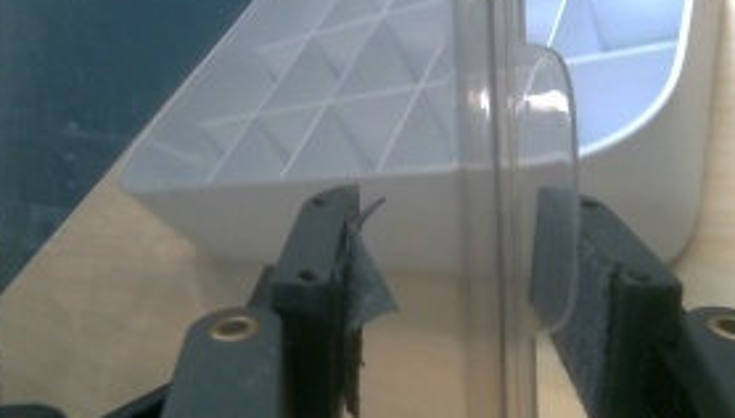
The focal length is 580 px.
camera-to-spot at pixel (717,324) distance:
7.0 centimetres
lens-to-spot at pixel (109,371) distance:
23.6 centimetres
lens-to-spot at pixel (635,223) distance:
19.4 centimetres
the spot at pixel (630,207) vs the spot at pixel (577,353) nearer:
The spot at pixel (577,353)
